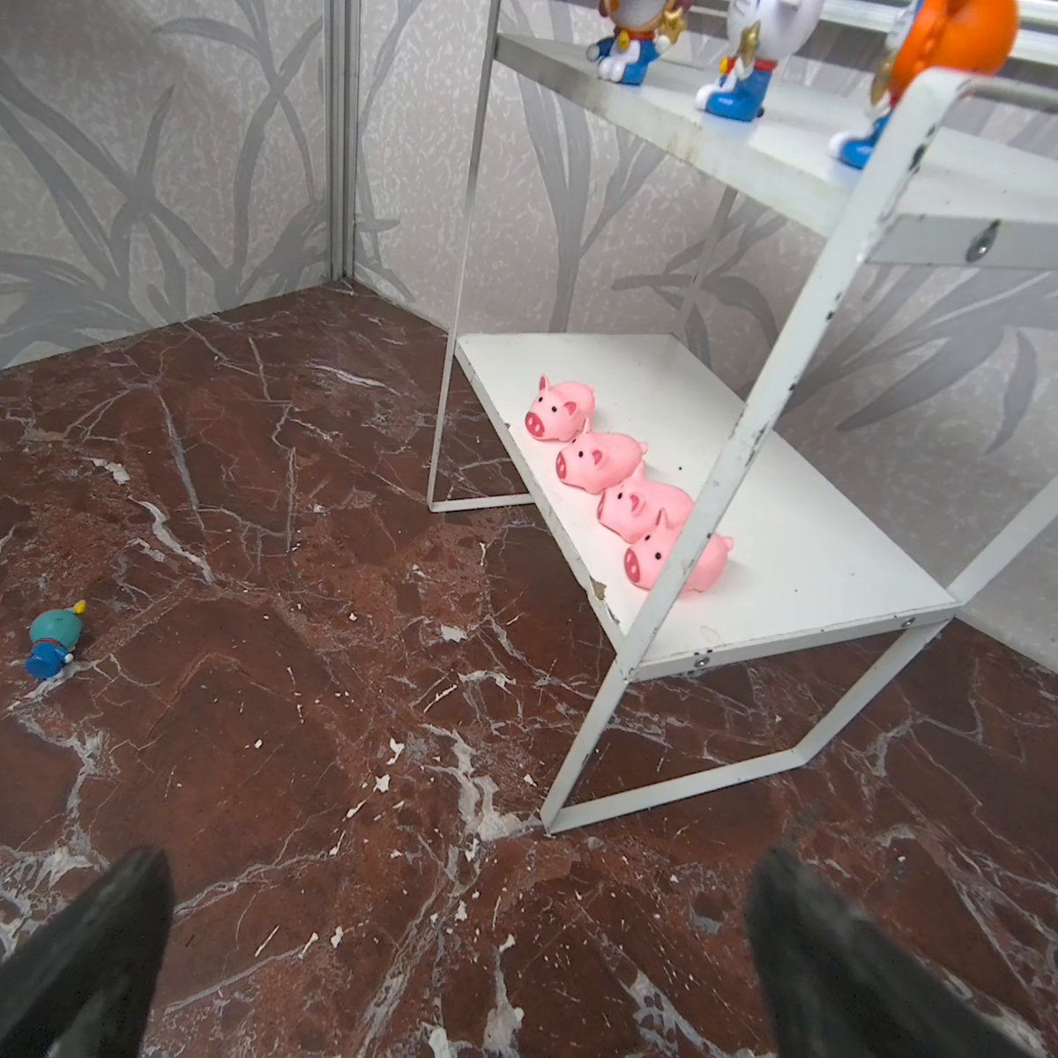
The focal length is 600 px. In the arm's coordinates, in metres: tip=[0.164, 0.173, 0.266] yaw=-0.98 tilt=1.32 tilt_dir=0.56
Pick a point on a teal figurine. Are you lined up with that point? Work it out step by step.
Teal figurine: pixel (55, 637)
Spot straight below the gripper: below the image
Error right in the image: about -0.231 m
Error up in the image: about 0.219 m
Image right, in the arm's axes = (cos(yaw), sin(yaw)) = (cos(-0.98), sin(-0.98)) = (0.557, -0.830)
Image up, in the arm's axes = (-sin(yaw), cos(yaw)) = (0.830, 0.557)
Move = error right * image right + error up * image up = -0.231 * (0.557, -0.830) + 0.219 * (0.830, 0.557) = (0.053, 0.314) m
Goal = tip + move = (0.164, 0.173) + (0.053, 0.314) = (0.217, 0.487) m
Distance to move = sqrt(0.053^2 + 0.314^2) = 0.318 m
Lined up (within 0.02 m)? 0.318 >= 0.02, so no
